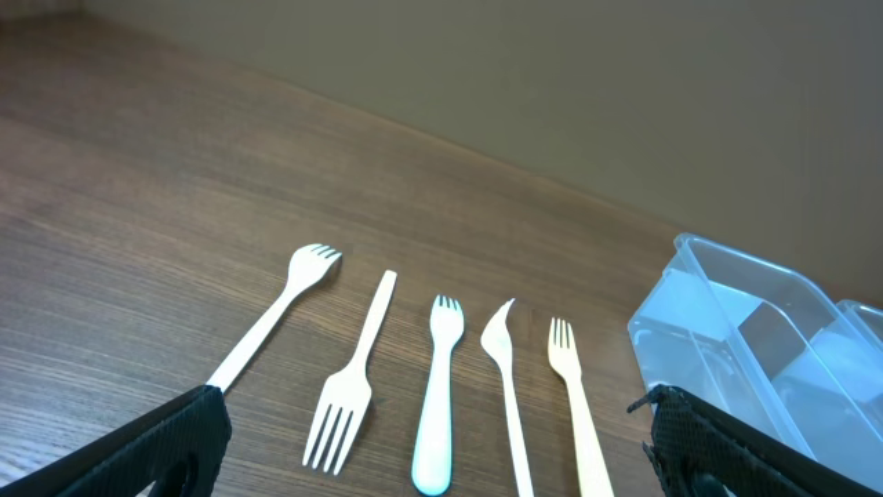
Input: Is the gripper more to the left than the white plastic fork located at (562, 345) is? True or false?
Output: True
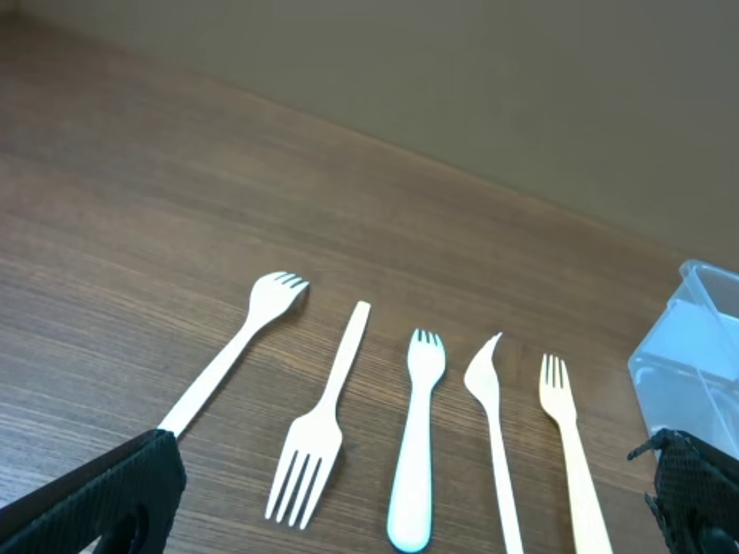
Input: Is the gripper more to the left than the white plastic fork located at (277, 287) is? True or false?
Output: False
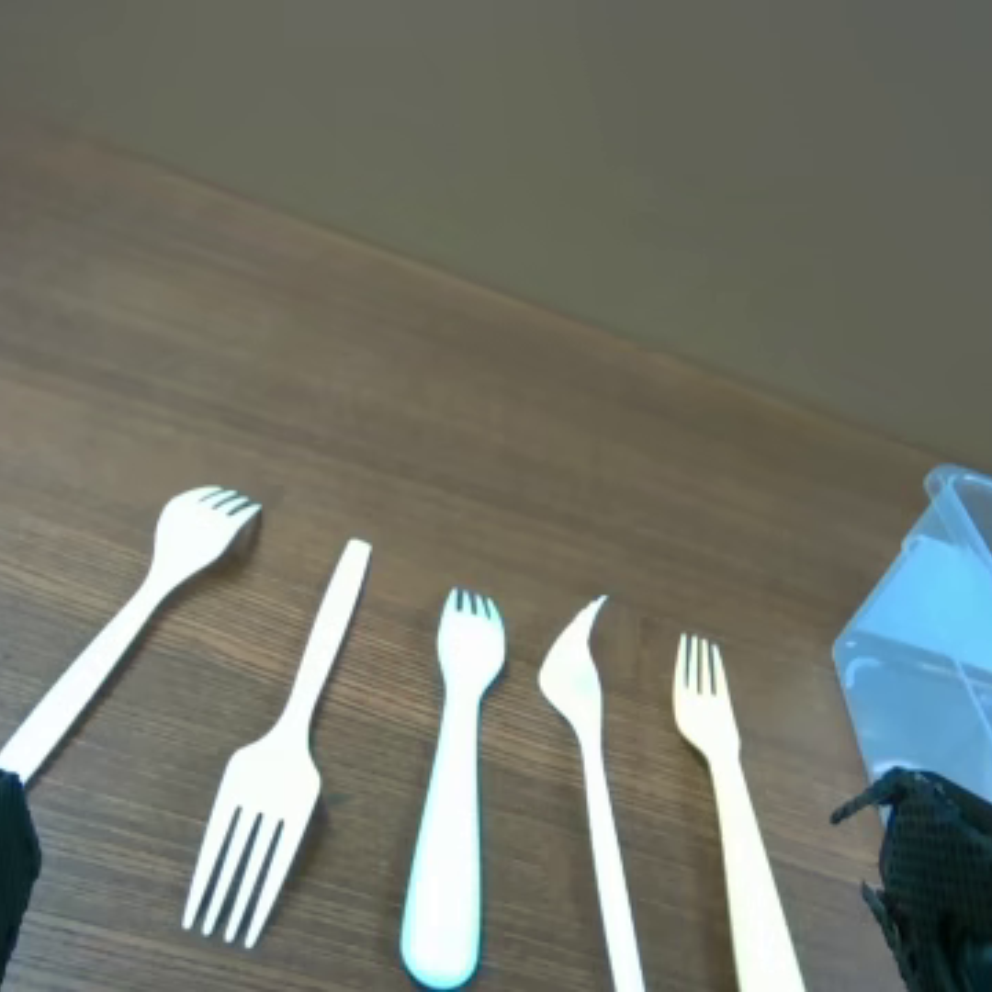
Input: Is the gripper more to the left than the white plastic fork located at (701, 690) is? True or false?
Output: True
